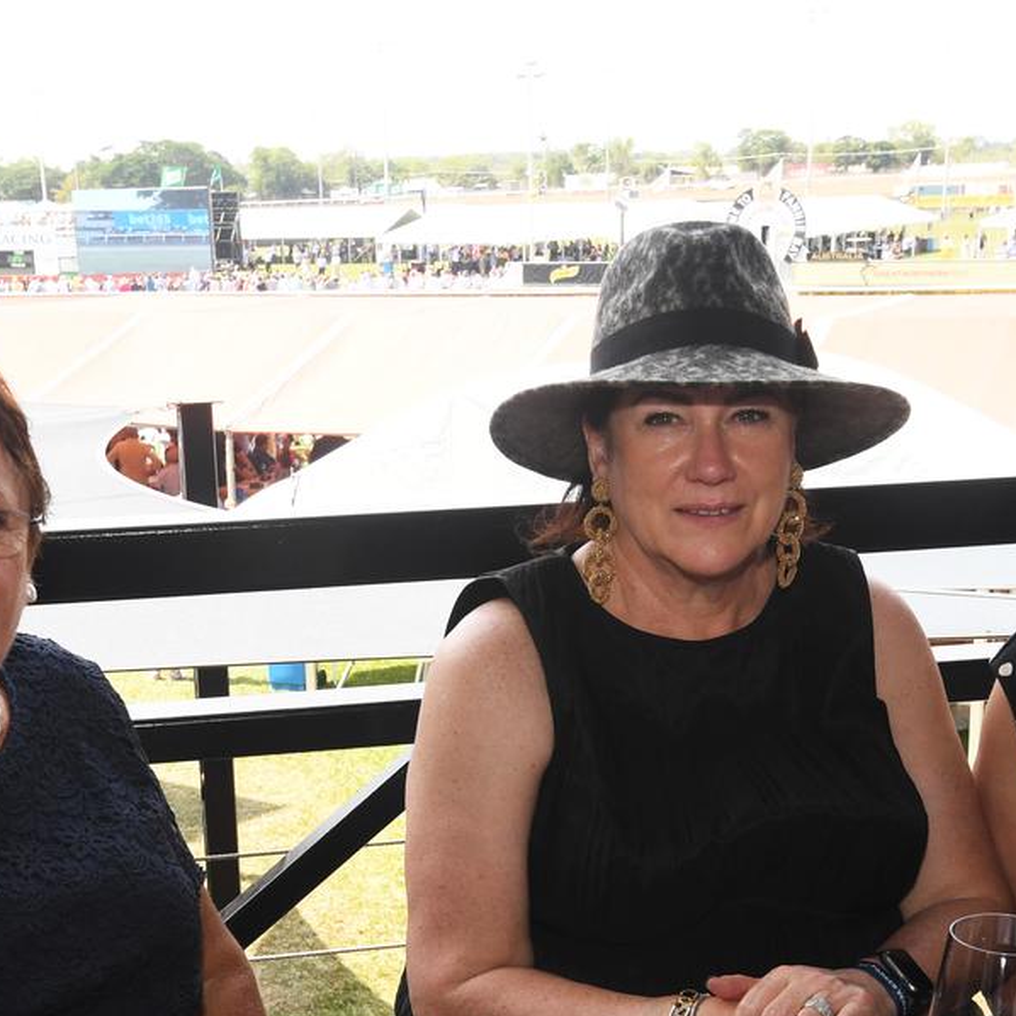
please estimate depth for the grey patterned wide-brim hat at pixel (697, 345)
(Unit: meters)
1.52 meters
